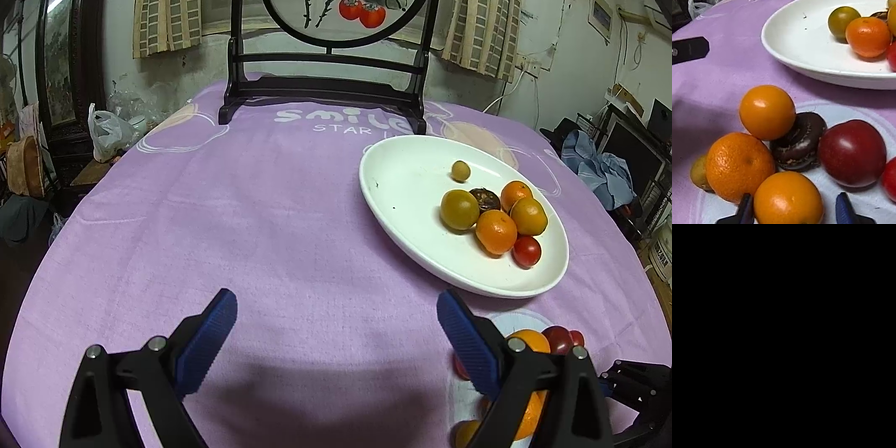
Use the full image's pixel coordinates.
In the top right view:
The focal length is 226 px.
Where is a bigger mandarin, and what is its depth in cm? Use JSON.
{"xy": [740, 166], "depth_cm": 12.5}
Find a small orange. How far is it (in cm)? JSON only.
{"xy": [788, 206], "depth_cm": 10.3}
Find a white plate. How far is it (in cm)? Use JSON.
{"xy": [800, 38], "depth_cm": 25.5}
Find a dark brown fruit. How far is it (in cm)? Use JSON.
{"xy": [800, 142], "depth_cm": 13.9}
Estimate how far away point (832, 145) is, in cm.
11.8
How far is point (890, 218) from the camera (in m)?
0.116
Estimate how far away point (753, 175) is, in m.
0.127
